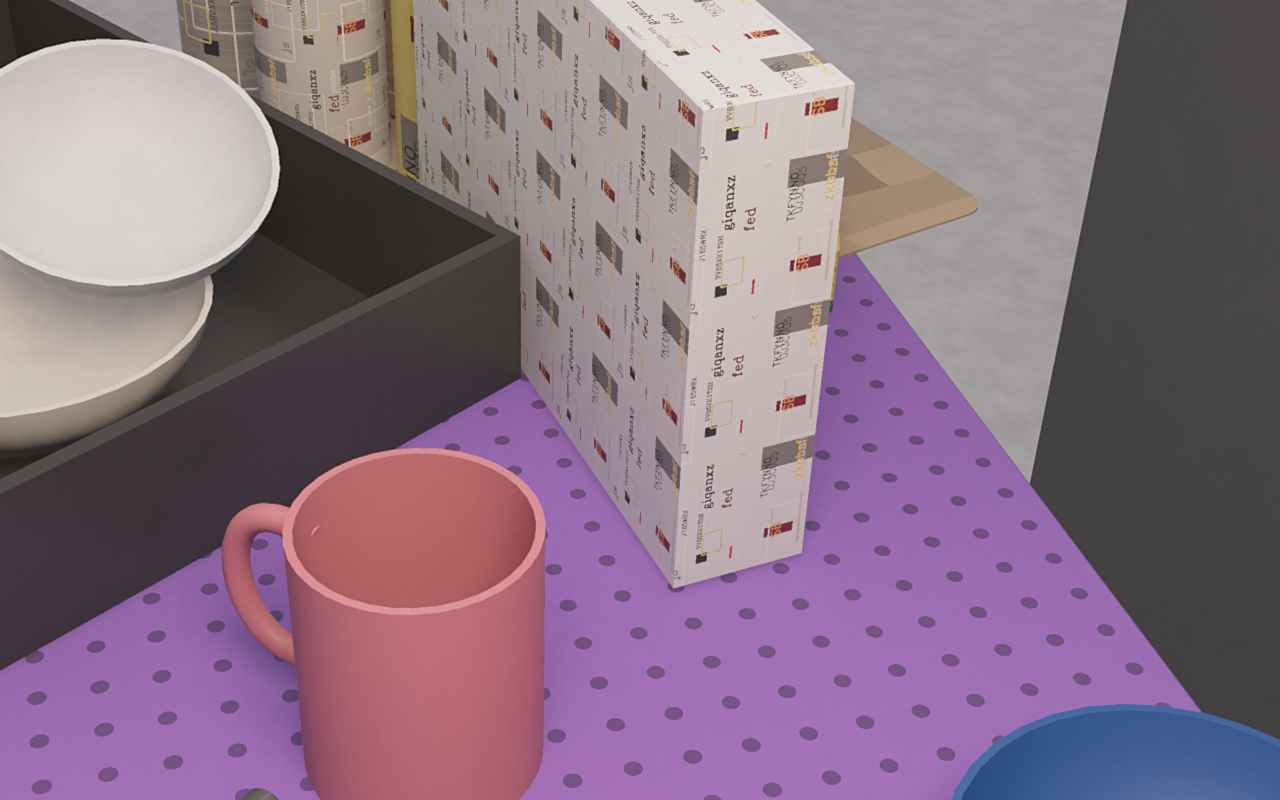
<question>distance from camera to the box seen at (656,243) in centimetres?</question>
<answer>67.0 cm</answer>
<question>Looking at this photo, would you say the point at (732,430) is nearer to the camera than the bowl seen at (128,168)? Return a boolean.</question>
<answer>true</answer>
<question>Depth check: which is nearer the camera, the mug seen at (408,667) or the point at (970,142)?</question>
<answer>the mug seen at (408,667)</answer>
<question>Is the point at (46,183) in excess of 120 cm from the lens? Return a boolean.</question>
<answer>false</answer>
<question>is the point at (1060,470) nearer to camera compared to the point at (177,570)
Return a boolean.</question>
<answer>false</answer>
